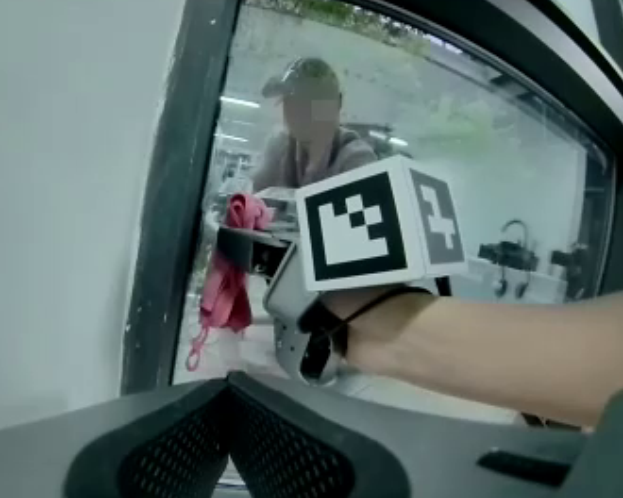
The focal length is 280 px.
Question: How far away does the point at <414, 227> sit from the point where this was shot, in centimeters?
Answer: 14.3 cm

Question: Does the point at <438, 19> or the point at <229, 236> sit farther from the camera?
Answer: The point at <438, 19>

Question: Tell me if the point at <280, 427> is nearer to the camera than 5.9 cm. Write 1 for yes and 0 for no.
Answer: 0

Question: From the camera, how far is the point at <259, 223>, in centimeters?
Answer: 28.2 cm

